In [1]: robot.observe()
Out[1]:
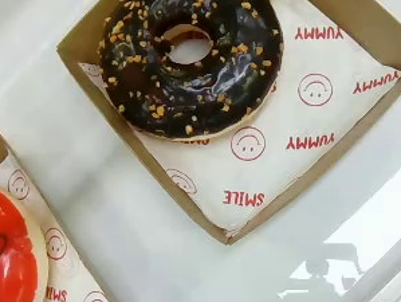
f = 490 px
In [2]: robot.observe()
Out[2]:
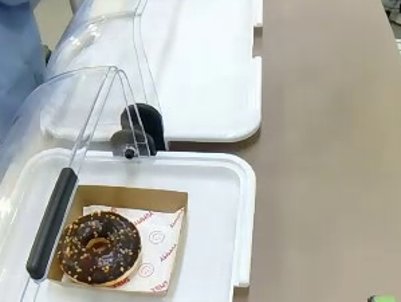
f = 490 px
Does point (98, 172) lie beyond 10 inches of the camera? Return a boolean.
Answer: True
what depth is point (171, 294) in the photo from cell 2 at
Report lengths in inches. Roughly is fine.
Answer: 20 inches
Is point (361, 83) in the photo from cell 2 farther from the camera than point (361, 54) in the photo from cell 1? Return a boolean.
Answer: True
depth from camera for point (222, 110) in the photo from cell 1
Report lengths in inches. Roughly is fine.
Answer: 9 inches
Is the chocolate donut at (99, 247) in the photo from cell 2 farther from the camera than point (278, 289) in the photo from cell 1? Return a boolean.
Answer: True
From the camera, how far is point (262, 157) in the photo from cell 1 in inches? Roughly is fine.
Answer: 10 inches
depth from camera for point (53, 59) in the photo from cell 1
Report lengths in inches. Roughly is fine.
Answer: 11 inches
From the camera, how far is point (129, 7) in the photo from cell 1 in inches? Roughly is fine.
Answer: 10 inches
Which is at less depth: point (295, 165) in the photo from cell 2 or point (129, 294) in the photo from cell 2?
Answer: Point (129, 294) in the photo from cell 2
